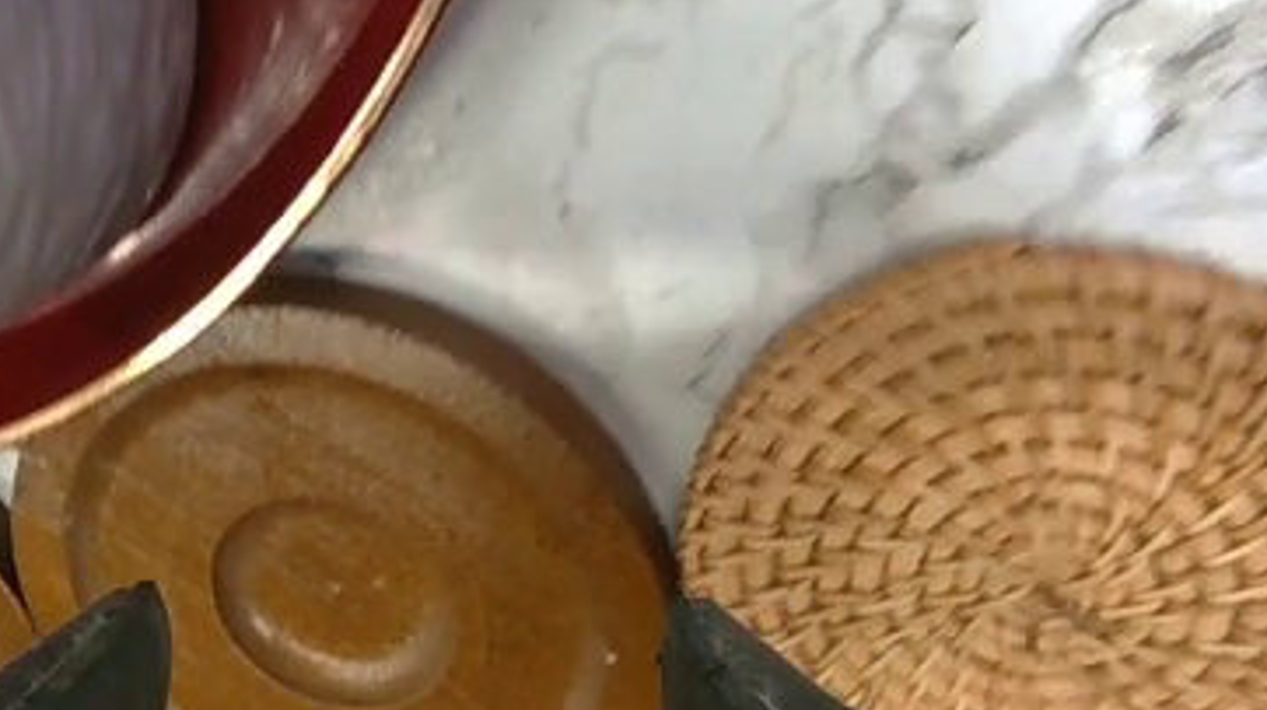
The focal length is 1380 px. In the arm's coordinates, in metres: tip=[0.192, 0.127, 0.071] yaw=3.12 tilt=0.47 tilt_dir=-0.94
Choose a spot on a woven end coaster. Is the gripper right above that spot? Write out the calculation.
Woven end coaster: pixel (1086, 512)
Where the gripper would land: (527, 422)
Offset right in the picture ≈ 0.074 m
Offset up in the picture ≈ -0.005 m
Picture right, in the arm's axes = (cos(yaw), sin(yaw)) = (cos(3.12), sin(3.12)) = (-1.000, 0.022)
Picture up, in the arm's axes = (-sin(yaw), cos(yaw)) = (-0.022, -1.000)
Move = offset right × picture right + offset up × picture up = 0.074 × (-1.000, 0.022) + (-0.005) × (-0.022, -1.000) = (-0.074, 0.007) m
New position = tip + move = (0.192, 0.127) + (-0.074, 0.007) = (0.118, 0.134) m
Distance to move = √((-0.074)² + 0.007²) = 0.074 m
Lined up (within 0.02 m)? 0.074 ≥ 0.02, so no
